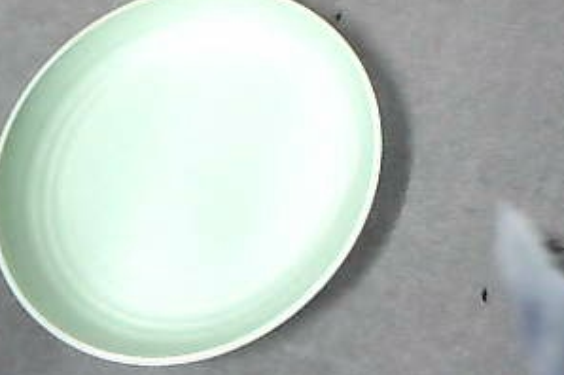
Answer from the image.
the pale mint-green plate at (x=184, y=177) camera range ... 43.4 cm
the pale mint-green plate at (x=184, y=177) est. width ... 19.8 cm
